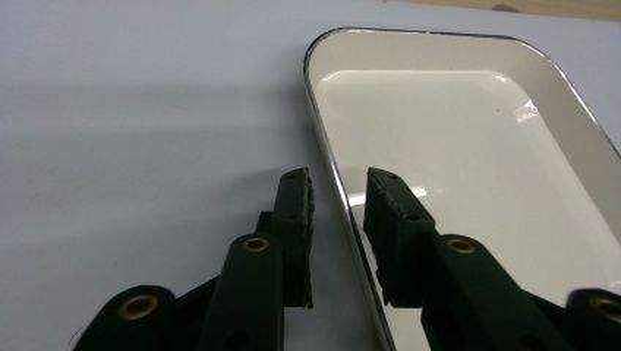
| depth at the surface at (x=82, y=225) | 9.6 centimeters. |
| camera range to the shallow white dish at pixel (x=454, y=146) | 15.3 centimeters. |
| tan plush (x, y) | No tan plush visible. |
